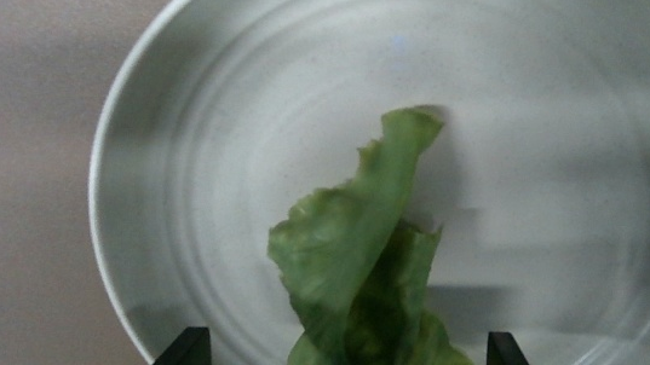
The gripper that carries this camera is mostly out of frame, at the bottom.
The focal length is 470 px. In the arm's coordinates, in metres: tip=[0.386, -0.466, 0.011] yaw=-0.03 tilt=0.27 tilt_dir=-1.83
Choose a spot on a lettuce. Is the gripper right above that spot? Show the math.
Lettuce: pixel (369, 335)
Spot straight below the gripper: (349, 353)
Offset right in the image ≈ 0.009 m
Offset up in the image ≈ 0.022 m
Image right, in the arm's axes = (cos(yaw), sin(yaw)) = (cos(-0.03), sin(-0.03)) = (1.000, -0.030)
Image up, in the arm's axes = (-sin(yaw), cos(yaw)) = (0.030, 1.000)
Move = offset right · image right + offset up · image up = 0.009 · (1.000, -0.030) + 0.022 · (0.030, 1.000) = (0.010, 0.022) m
Goal = tip + move = (0.386, -0.466) + (0.010, 0.022) = (0.396, -0.444) m
Length of the move = √(0.010² + 0.022²) = 0.024 m
Lined up (within 0.02 m)? 0.024 ≥ 0.02, so no
